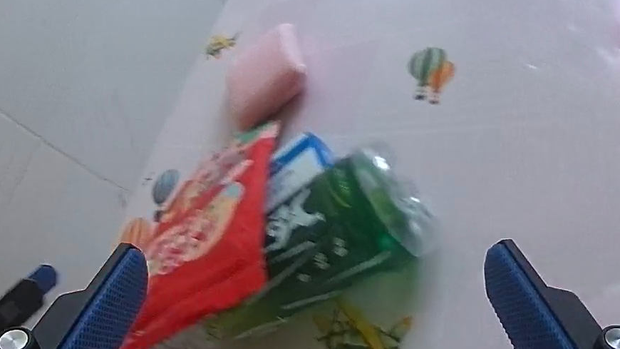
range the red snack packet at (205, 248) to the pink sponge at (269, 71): 0.188 m
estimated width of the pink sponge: 0.082 m
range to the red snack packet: 0.240 m
